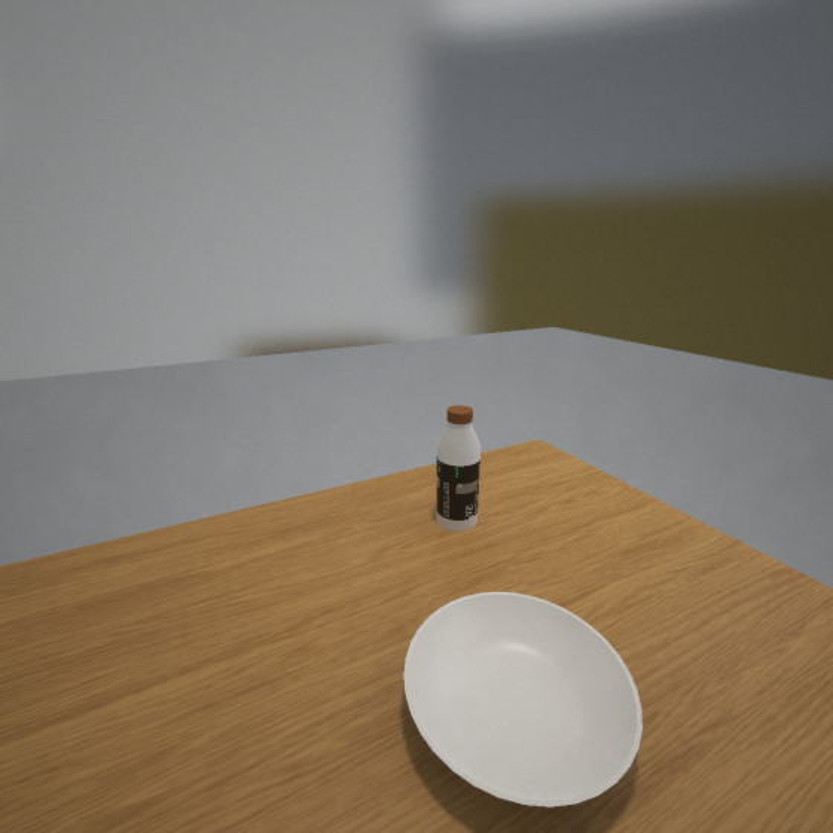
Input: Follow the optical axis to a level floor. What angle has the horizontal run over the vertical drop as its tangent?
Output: 70°.
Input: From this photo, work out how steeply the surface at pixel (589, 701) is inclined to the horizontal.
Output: 31°.
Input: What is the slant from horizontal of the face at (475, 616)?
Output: 46°.
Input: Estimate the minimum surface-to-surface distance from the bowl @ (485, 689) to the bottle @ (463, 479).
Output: 142 mm.
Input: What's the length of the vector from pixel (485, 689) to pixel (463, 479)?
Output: 223 mm.
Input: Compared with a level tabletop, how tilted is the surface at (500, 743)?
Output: 0°.
